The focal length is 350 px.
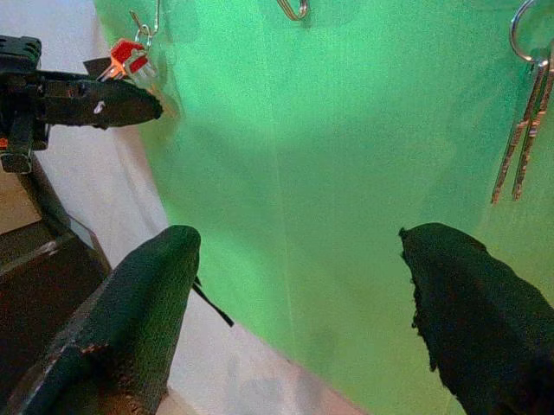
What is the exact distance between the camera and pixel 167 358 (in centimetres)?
7.5

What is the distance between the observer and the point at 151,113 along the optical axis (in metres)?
0.236

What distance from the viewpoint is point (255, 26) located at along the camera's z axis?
6.76 inches

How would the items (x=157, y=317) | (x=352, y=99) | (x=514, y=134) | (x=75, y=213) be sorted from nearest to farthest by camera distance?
1. (x=157, y=317)
2. (x=514, y=134)
3. (x=352, y=99)
4. (x=75, y=213)

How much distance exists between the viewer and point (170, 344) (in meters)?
0.078

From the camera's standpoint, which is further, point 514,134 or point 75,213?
point 75,213

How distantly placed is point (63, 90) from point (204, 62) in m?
0.085

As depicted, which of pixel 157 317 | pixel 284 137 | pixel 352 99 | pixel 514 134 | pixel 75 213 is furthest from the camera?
pixel 75 213

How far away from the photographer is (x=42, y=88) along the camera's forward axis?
8.05 inches

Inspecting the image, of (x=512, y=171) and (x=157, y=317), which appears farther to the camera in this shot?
(x=512, y=171)

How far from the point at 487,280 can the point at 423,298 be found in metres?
0.024

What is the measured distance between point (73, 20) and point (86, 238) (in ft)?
1.403

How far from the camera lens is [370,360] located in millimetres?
237

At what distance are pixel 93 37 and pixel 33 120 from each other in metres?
0.109

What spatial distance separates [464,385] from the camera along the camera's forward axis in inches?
2.86

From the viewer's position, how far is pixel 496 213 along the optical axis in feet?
0.448

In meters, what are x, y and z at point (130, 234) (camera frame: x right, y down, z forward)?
(-0.192, 0.042, 0.461)

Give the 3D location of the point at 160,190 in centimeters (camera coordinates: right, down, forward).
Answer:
(-11.0, -1.2, 33.3)

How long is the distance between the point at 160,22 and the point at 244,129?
0.085 meters

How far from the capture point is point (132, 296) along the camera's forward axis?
66mm

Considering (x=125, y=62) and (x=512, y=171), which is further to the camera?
(x=125, y=62)

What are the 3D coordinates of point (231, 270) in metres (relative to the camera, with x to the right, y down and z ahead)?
(-0.040, 0.060, 0.312)
